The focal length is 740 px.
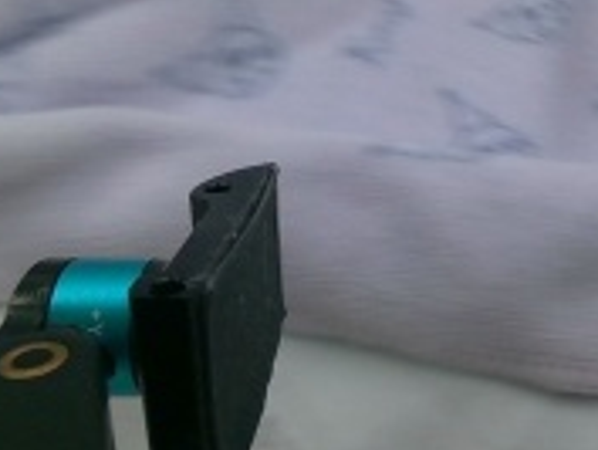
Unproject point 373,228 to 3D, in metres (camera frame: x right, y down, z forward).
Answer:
(0.013, 0.001, 0.125)

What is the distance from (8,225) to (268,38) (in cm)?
8.0

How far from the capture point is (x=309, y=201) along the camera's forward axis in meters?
0.128

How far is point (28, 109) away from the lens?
13.8 centimetres

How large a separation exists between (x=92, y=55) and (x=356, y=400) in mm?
89

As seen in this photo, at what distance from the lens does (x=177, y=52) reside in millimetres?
166

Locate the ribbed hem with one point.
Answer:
(440, 289)

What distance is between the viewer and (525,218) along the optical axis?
0.418ft

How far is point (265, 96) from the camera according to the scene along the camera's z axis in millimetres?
164

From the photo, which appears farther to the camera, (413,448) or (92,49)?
(92,49)

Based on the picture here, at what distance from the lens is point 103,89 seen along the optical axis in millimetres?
153

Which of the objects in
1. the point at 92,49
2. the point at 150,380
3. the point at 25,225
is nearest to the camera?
the point at 150,380

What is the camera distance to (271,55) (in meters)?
0.170

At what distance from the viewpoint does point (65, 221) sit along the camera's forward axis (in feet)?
0.392

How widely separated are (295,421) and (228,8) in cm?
9.8

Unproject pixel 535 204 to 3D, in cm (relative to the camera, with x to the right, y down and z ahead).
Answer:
(4.3, -0.4, 12.8)

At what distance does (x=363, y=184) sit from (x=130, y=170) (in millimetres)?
41

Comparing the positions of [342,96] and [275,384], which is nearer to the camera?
[275,384]
